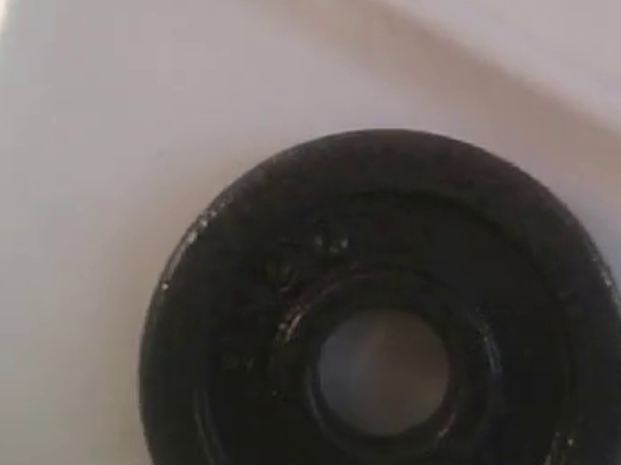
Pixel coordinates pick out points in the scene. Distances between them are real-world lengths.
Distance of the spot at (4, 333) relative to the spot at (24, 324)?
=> 0.5 centimeters.
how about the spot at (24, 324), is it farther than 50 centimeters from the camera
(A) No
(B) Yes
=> A
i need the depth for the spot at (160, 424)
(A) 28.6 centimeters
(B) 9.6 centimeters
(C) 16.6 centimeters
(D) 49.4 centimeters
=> C
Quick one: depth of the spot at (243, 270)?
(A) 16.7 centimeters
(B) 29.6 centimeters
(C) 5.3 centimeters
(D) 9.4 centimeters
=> A
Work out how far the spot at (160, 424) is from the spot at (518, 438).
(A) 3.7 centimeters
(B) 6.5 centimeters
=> B
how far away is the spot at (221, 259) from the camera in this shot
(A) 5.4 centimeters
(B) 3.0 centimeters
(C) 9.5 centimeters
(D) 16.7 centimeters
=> D
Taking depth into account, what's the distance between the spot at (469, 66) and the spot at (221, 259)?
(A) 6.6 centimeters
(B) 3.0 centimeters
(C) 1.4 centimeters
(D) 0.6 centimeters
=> A
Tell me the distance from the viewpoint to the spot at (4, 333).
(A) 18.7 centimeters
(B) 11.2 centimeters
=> A
